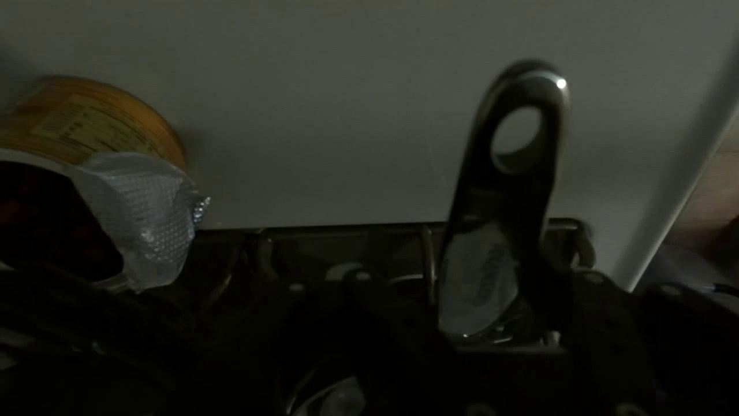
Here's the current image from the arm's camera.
Operator: At what distance from the camera does pixel column 64, row 49 appear in millimetres? Leave out the unit.
Robot: 193
Operator: Pixel column 417, row 170 and pixel column 64, row 49: distance in millimetres? Leave out the unit.
Robot: 180
Operator: Depth of pixel column 452, row 182 from the viewer in millimetres? Leave out the unit.
Robot: 250
Operator: Out of pixel column 417, row 170 and pixel column 232, row 88, which is closer in?
Robot: pixel column 232, row 88
